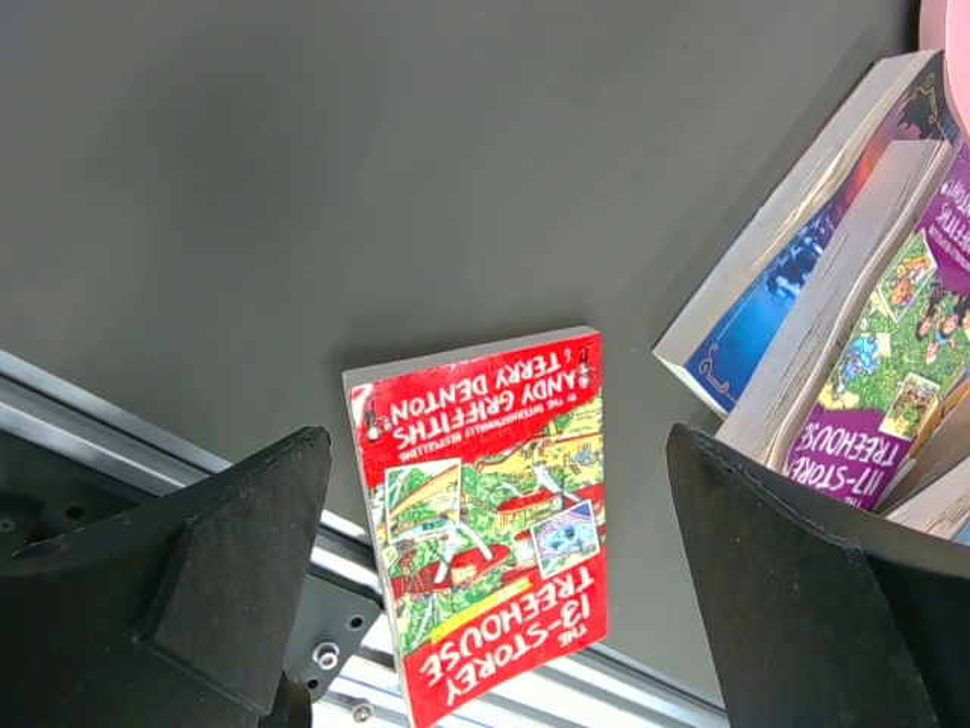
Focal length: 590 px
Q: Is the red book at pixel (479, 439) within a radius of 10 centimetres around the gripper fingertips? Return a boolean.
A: false
